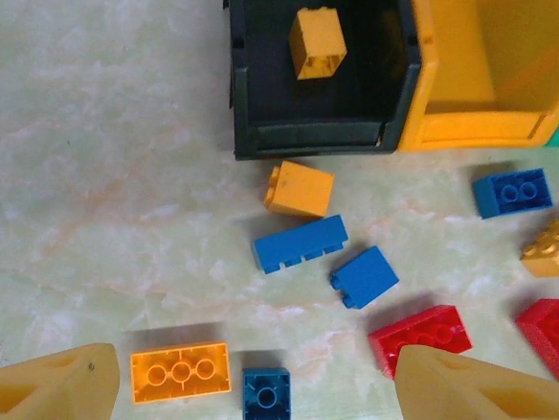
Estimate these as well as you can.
* **in-plane offset from the tool axis to the legos near 181,373 (cm; count right and down as positive):** (-5, +14)
